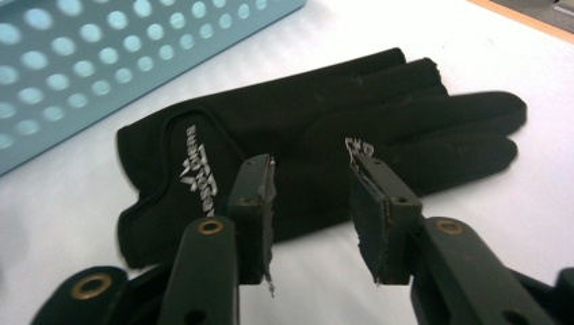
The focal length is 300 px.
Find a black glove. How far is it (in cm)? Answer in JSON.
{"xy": [371, 107], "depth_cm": 15.3}
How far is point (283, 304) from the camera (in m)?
0.13
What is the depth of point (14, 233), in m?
0.16
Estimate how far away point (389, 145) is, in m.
0.14
